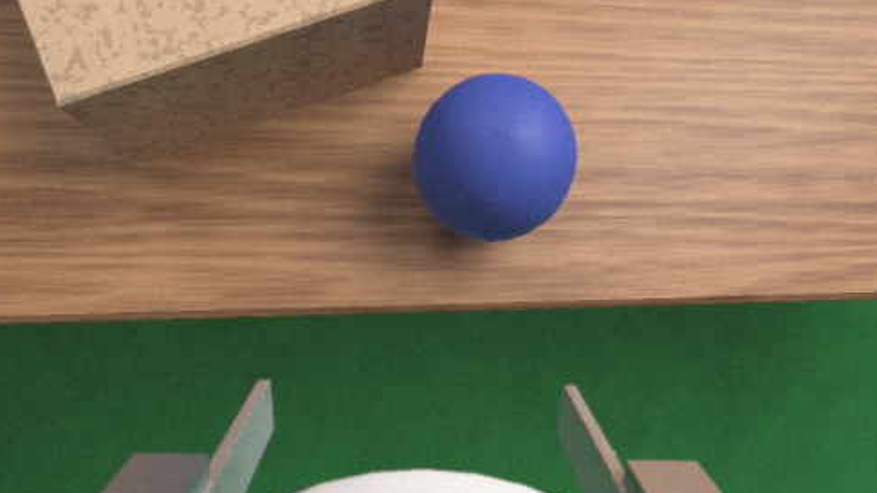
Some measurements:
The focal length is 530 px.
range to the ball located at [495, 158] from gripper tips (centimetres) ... 6.5
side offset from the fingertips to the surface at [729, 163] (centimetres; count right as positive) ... 10.0
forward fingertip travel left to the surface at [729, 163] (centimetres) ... 5.1
